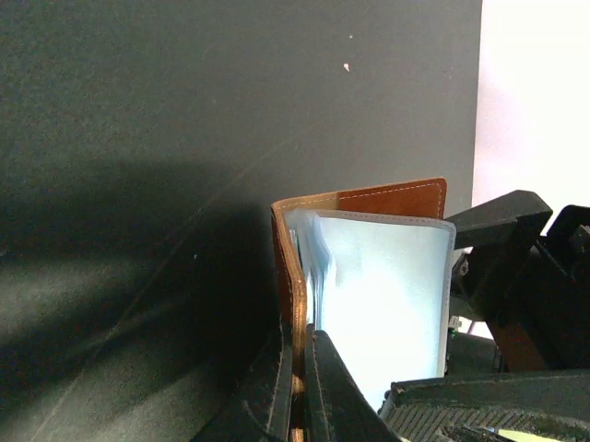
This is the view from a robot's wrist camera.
### Determine whether the spot at (570, 199) is located at a distance greater than 0.5 meters from the camera. True or false?
True.

### Estimate the real-world distance between the spot at (447, 131) and the spot at (272, 375).
0.420 meters

### How far is the spot at (289, 46) located from the spot at (505, 341)?
Best guess: 0.166 meters.

### Could you estimate how far the spot at (505, 341) is from the camera?
It's about 0.169 meters away.

### Need depth of the spot at (447, 131) from the camera.
That's 0.420 meters.

### Could you estimate how far the spot at (417, 408) is from the camera?
Its depth is about 0.096 meters.

### Measure the spot at (417, 408) to the spot at (76, 186), straight line.
Approximately 0.103 meters.

